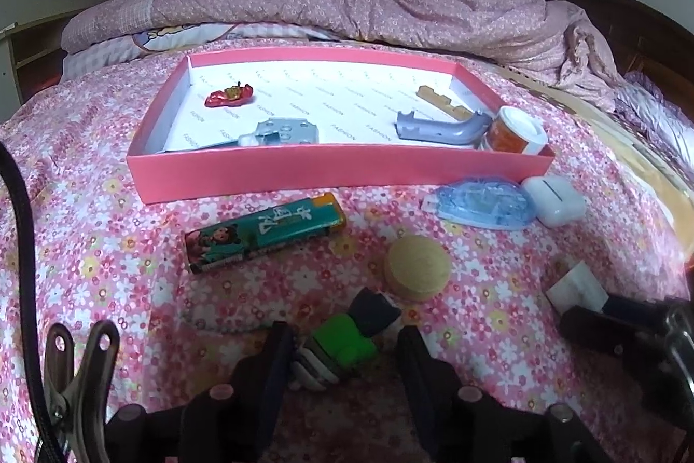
(1) Were the photo printed and hung upside down on a wall, which of the round cork disc or the white-lidded orange jar would be seen nearer the floor?
Solution: the white-lidded orange jar
(2) When the white-lidded orange jar is spotted after the red toy car during a straight side-to-side glance across the photo, toward which side, left or right, is the glance moving?
Solution: right
(3) Should a planner that only sees the right half of the picture be able to grasp the white-lidded orange jar?
Solution: yes
(4) Which way, leftward or rightward in the camera's view, must the red toy car be slid to knock into the round cork disc?
Solution: rightward
(5) If a grayscale depth render shows close things white and distant things black, which would be whiter, the red toy car or the round cork disc?
Solution: the round cork disc
(6) With fake shallow focus locked on the nearest part of the scene, which of the round cork disc or the red toy car would look softer?
Solution: the red toy car
